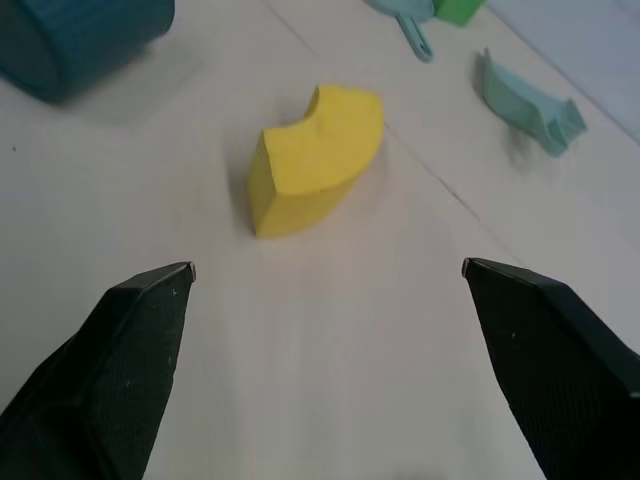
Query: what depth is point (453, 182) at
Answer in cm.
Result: 33.9 centimeters
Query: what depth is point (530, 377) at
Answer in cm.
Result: 7.4 centimeters
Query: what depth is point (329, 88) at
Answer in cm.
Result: 24.0 centimeters
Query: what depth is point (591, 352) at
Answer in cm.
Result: 6.0 centimeters
